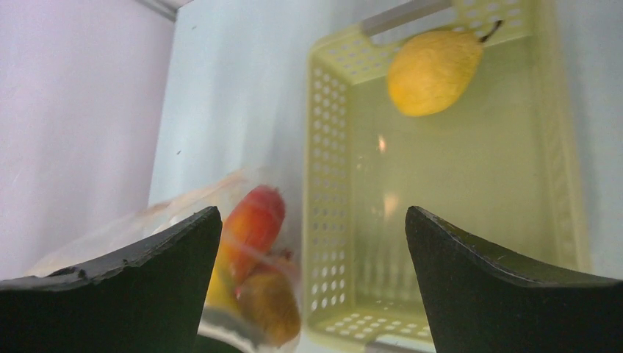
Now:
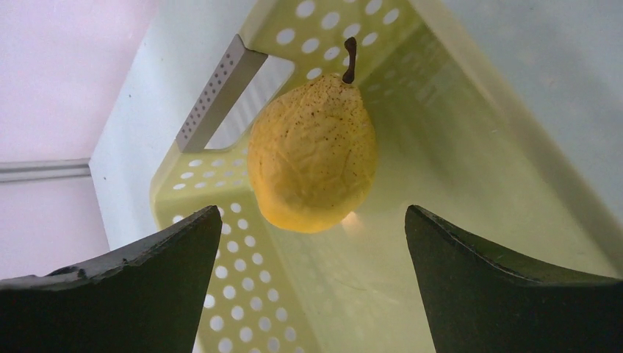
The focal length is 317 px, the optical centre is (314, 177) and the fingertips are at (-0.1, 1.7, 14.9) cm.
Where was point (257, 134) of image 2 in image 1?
[413, 44]
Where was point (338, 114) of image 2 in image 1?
[469, 53]
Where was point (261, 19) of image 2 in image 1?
out of view
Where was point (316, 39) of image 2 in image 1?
[477, 12]
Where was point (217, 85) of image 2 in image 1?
[419, 4]
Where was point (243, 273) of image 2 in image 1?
[342, 129]
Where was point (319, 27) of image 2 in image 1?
[484, 7]
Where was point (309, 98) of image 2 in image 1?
[460, 39]
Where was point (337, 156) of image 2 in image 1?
[456, 75]
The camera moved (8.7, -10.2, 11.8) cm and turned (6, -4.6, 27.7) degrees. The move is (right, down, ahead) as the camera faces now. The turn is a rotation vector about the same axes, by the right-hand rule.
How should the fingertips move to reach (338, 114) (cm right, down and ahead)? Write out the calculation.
In image 1: (469, 53)
Lens distortion: small
Without the rotation = (469, 53) rotated by (-6, 4.6, -27.7) degrees = (425, 23)
Parallax in y = 23 - 114 = -91 px
Pixels from centre = 23 - 177 = -154 px
Depth = (focal length * move down - pixels from centre * move ahead) / parallax = (317 * (-10.2) - (-154) * 11.8) / (-91) = (-3233.4 - (-1817.2)) / (-91) = -1416.2 / (-91) = 15.6 cm
Right of the camera = (x - centre x) * depth / focal length = (338 - 314) * 15.6 / 317 = 1.2 cm
Down from the camera = (y - centre y) * depth / focal length = (114 - 177) * 15.6 / 317 = -3.1 cm
Offset = (right, down, depth) - fingertips = (1.2, -3.1, 15.6) - (-0.1, 1.7, 14.9) = (1.3, -4.8, 0.7) cm
Would the fingertips close on that exact spot? no
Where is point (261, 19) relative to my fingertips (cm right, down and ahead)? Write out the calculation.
In image 1: out of view, so can't triangulate
Estimated depth ~ 13.9 cm
Right of the camera = (x - centre x) * depth / focal length = (261 - 314) * 13.9 / 317 = -2.3 cm
Down from the camera = (y - centre y) * depth / focal length = (19 - 177) * 13.9 / 317 = -6.9 cm
Offset = (right, down, depth) - fingertips = (-2.3, -6.9, 13.9) - (-0.1, 1.7, 14.9) = (-2.2, -8.6, -1.0) cm
Would the fingertips close on that exact spot? no
